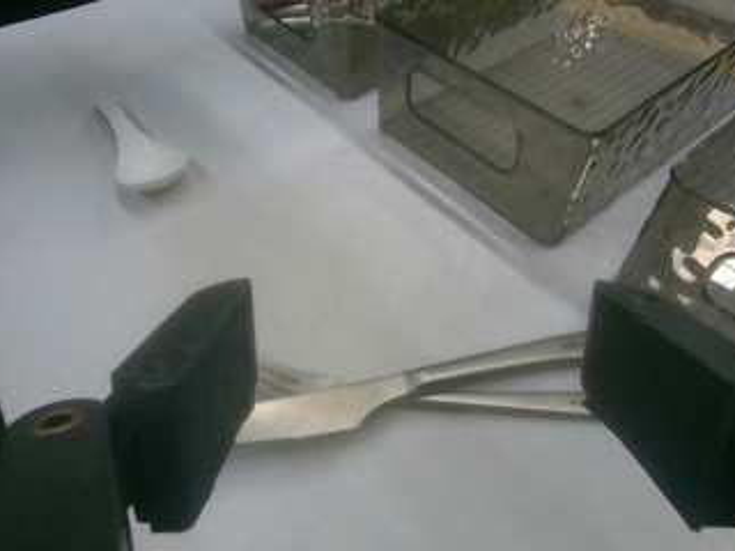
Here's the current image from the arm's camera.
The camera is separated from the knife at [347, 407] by 20.7 cm.
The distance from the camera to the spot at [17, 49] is 42.3 cm.
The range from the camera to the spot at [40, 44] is 42.8 cm.
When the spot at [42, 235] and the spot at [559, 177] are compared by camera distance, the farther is the spot at [42, 235].
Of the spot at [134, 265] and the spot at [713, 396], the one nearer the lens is the spot at [713, 396].
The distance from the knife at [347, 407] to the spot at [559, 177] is 14.8 cm.
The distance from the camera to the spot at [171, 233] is 29.1 cm.
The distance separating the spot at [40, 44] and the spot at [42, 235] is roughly 23.8 cm.
